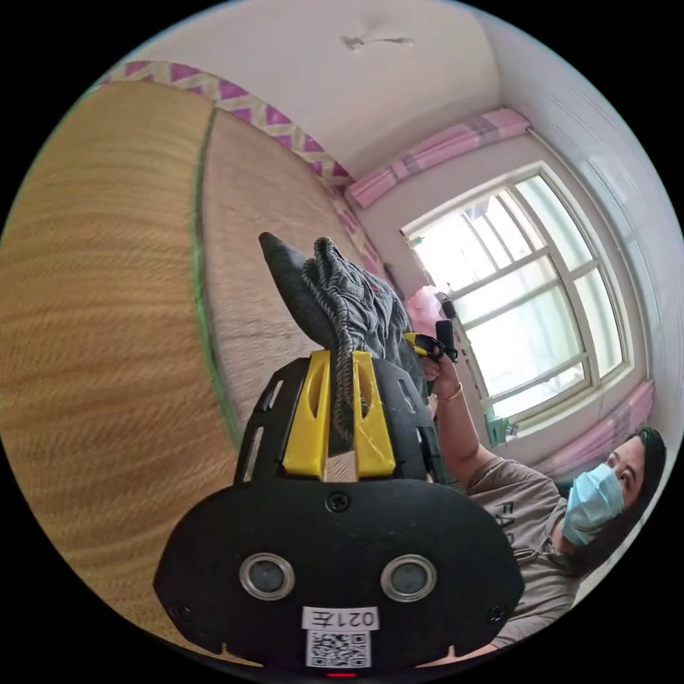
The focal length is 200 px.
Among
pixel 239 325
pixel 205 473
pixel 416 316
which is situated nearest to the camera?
pixel 205 473

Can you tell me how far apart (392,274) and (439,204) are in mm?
928

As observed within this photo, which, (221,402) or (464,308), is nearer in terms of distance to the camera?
(221,402)

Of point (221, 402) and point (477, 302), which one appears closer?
point (221, 402)

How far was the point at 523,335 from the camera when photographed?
1596mm

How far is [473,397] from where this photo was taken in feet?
6.139

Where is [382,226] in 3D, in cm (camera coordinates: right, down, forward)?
(40.5, -131.9, 195.2)

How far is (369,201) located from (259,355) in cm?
233.6

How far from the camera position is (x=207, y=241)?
0.287 metres

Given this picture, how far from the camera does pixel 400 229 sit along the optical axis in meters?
1.878

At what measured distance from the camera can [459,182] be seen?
57.40 inches

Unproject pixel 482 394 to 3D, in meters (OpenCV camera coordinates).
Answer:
(1.466, 0.499, 1.830)

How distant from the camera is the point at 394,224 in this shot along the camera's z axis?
1.895 metres

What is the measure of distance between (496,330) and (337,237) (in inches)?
72.52

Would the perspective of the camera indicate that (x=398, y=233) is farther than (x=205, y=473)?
Yes

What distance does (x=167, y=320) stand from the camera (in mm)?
194

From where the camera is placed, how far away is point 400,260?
1957 millimetres

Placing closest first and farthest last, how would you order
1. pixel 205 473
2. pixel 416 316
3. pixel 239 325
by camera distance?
pixel 205 473
pixel 239 325
pixel 416 316

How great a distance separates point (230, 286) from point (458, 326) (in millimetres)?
2135

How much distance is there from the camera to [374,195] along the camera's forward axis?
6.046 feet

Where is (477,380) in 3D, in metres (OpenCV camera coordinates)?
(1.403, 0.352, 1.857)

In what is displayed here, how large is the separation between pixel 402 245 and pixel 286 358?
204.0 cm

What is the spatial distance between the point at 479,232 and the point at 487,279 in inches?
21.27
